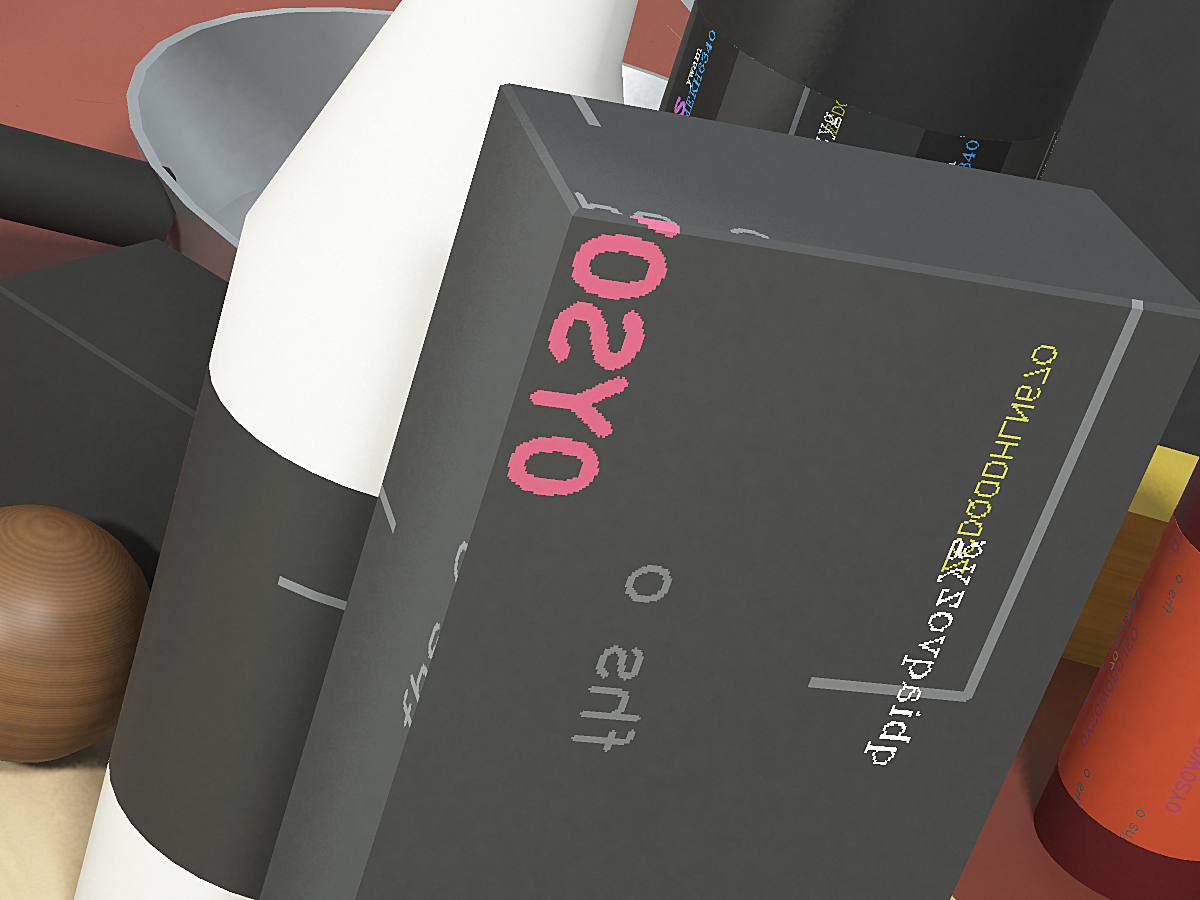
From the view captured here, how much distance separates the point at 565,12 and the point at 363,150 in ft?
0.112

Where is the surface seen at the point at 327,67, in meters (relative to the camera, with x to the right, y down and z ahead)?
(-0.080, -0.113, 0.741)

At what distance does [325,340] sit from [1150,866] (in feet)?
0.857

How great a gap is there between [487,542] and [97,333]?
0.668 ft

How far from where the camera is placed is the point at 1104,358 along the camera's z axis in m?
0.304

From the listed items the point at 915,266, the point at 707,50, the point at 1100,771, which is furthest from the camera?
the point at 1100,771

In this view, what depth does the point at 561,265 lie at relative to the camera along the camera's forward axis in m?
0.277

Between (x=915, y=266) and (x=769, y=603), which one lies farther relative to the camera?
(x=769, y=603)

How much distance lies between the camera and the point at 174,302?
49.8cm

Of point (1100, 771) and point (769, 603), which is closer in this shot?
point (769, 603)

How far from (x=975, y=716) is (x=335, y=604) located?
9.6cm

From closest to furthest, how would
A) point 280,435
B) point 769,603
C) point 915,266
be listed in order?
point 915,266 → point 769,603 → point 280,435

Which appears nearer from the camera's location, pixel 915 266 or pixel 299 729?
pixel 915 266

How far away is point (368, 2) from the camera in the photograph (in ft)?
2.940

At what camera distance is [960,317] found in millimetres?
295

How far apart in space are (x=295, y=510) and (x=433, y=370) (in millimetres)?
55

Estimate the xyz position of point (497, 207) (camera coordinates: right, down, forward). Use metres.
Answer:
(-0.012, -0.029, 0.298)

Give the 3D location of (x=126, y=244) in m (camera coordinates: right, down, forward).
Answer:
(-0.115, -0.050, 0.609)

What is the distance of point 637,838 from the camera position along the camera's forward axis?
0.325 m

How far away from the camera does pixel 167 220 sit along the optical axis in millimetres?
607

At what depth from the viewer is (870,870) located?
0.339 metres

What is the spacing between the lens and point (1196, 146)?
1.088 meters

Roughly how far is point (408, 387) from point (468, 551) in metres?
0.059
